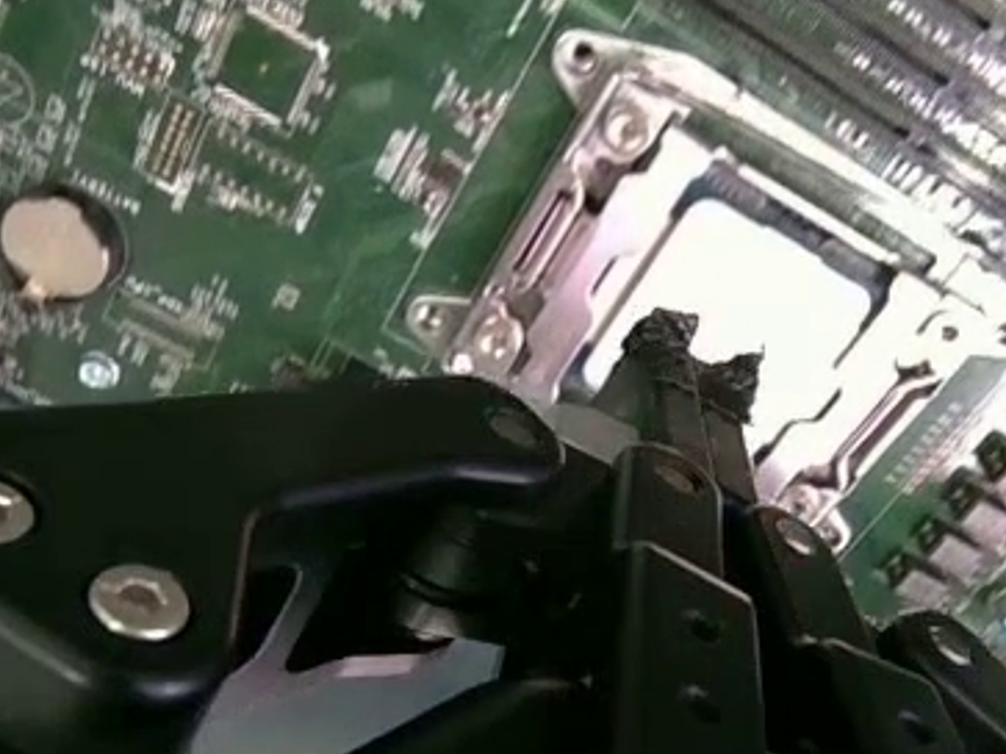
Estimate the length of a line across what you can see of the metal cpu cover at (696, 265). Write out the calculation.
Actual size ≈ 8.4 cm
Edges: (535, 198), (952, 372)
Size in pixels = √((952 - 535)² + (372 - 198)²) = 452 px
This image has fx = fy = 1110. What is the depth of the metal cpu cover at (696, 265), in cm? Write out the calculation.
Depth = focal length · actual size / size in pixels = 1110 · 8.4 / 452 = 20.6 cm
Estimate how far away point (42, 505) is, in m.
0.075
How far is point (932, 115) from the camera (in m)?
0.184
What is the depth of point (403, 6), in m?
0.182
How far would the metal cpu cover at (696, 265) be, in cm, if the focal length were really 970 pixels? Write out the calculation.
Depth = focal length · actual size / size in pixels = 970 · 8.4 / 452 = 18.0 cm
